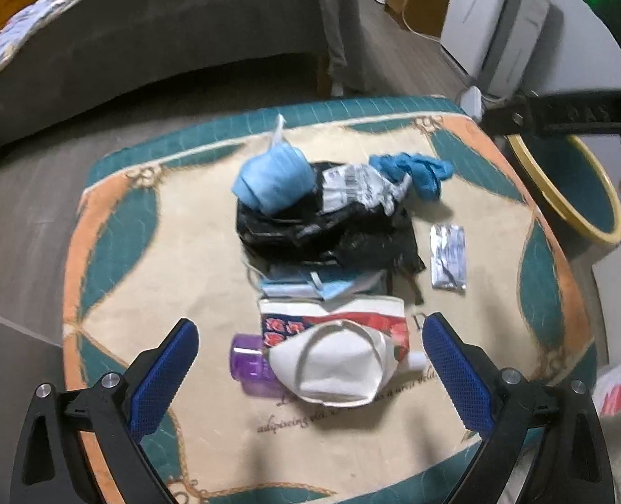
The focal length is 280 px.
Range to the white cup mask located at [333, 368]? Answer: 130 mm.
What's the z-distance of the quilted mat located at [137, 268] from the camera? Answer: 210 mm.
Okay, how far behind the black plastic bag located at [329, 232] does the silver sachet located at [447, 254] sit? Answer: 39 mm.
